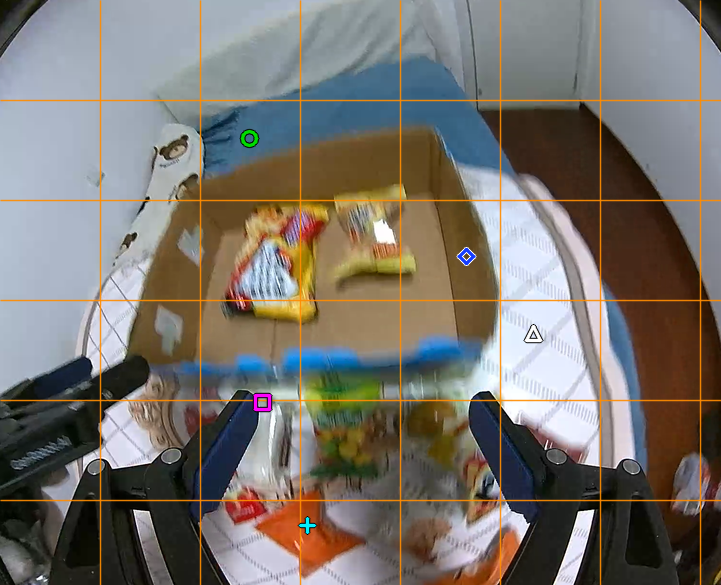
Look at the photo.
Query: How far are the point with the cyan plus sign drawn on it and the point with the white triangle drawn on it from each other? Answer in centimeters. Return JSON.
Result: {"estimate_cm": 28.8}
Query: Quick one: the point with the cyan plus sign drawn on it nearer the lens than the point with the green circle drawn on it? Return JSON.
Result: {"estimate": true}
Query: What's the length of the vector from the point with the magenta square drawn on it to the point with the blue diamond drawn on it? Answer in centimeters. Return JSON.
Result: {"estimate_cm": 25.2}
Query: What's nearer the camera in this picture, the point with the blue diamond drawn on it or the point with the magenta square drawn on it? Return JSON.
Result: {"estimate": "point with the blue diamond drawn on it"}
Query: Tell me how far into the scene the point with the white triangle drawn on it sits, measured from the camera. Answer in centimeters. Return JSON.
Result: {"estimate_cm": 26.3}
